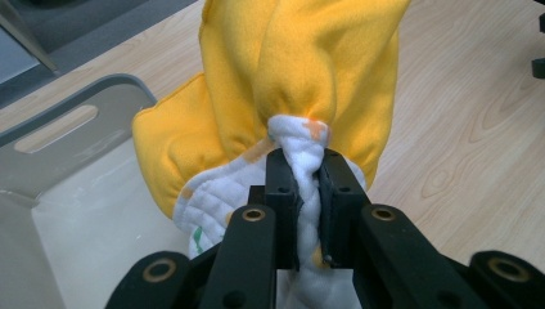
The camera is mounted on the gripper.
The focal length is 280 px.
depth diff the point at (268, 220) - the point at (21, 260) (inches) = -7.5
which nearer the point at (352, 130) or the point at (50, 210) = point at (352, 130)
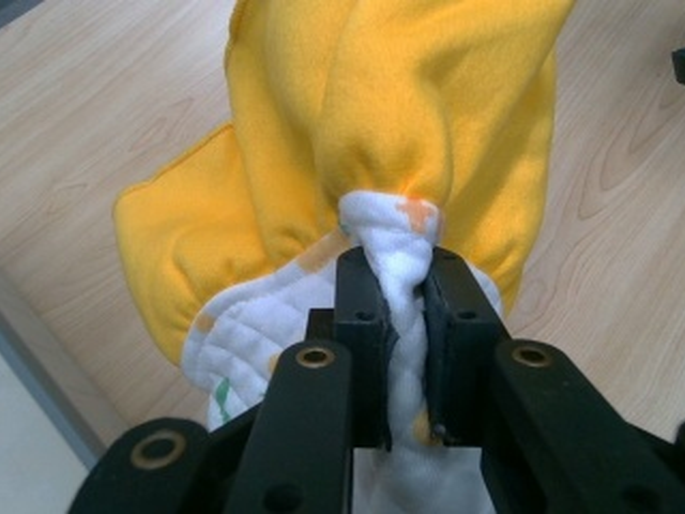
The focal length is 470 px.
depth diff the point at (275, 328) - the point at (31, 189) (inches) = -8.2
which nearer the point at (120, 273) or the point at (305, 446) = point at (305, 446)
